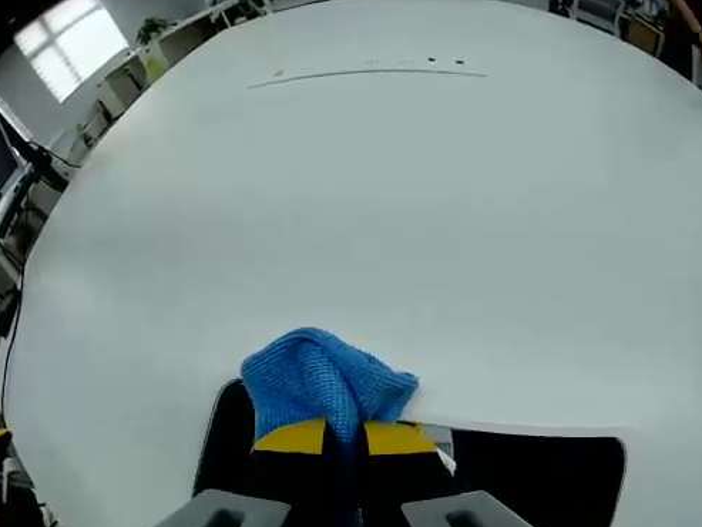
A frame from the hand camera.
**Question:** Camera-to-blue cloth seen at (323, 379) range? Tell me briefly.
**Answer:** It's 101 millimetres away.

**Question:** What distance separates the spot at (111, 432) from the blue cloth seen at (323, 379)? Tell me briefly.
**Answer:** approx 187 millimetres

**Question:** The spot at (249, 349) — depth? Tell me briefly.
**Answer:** Somewhere near 158 millimetres.

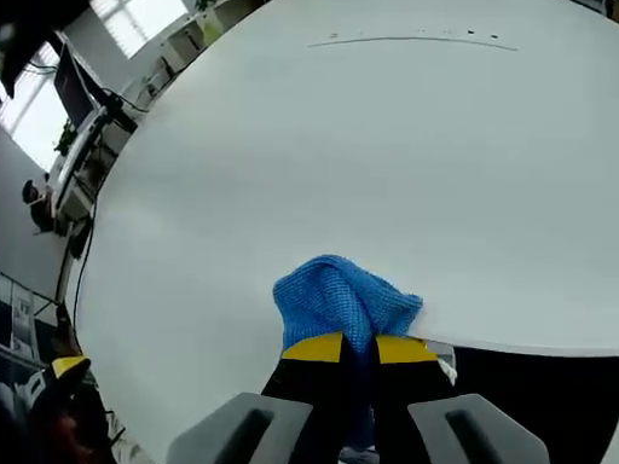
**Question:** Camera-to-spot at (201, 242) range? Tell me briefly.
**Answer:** It's 206 millimetres away.

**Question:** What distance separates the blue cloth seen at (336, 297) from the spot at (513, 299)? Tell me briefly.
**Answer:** approx 102 millimetres

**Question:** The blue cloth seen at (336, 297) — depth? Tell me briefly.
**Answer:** Somewhere near 105 millimetres.

